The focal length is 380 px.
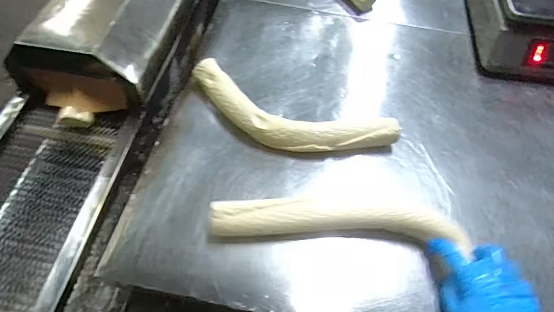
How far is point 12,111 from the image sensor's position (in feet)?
1.963

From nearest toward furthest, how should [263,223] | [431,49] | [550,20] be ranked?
[263,223] < [550,20] < [431,49]

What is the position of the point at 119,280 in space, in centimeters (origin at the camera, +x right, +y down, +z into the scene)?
(-19.8, 15.7, 47.7)

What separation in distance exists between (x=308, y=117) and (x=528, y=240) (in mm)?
368

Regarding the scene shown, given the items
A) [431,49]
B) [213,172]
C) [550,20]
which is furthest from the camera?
[431,49]

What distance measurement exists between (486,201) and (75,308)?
674 mm

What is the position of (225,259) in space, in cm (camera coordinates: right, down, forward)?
(-6.7, 13.5, 49.7)

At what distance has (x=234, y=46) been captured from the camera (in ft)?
2.313

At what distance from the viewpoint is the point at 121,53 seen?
563 mm

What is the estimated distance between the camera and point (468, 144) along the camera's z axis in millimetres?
624

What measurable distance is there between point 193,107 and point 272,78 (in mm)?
151

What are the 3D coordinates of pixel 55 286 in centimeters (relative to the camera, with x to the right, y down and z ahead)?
(-26.8, 15.8, 45.9)

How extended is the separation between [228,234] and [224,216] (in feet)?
0.082

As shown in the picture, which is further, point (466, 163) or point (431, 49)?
point (431, 49)

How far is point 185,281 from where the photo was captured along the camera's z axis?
0.484m

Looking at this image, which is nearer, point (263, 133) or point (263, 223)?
point (263, 223)

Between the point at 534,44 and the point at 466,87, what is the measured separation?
0.416 feet

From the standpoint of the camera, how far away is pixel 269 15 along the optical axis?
0.770 metres

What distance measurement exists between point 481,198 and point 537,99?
0.815 feet

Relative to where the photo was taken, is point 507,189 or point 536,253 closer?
point 536,253

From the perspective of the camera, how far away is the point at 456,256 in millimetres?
474

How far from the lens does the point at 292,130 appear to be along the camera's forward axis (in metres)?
0.573

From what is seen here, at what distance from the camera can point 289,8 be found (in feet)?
2.603
